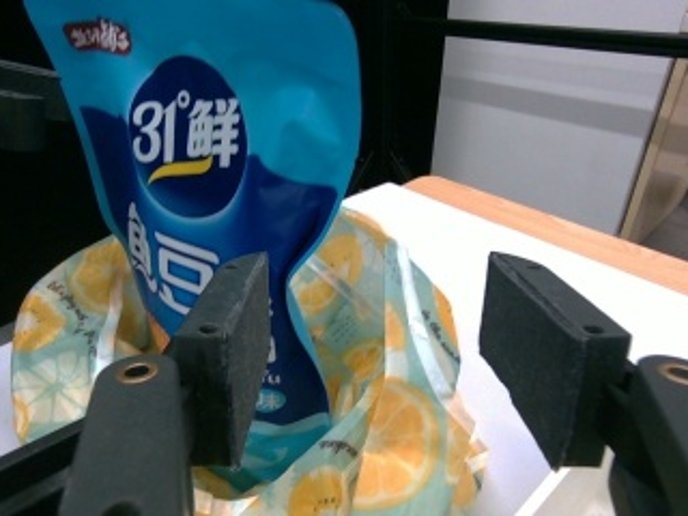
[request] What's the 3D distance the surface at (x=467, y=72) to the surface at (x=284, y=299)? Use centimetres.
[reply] Approximately 159.6cm
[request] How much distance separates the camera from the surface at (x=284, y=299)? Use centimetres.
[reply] Approximately 18.0cm
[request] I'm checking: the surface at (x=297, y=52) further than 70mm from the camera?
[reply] Yep
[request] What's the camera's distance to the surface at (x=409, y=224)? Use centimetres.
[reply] Approximately 52.9cm
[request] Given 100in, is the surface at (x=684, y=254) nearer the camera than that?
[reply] Yep
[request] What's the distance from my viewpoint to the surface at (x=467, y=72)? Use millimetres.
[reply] Approximately 1573mm
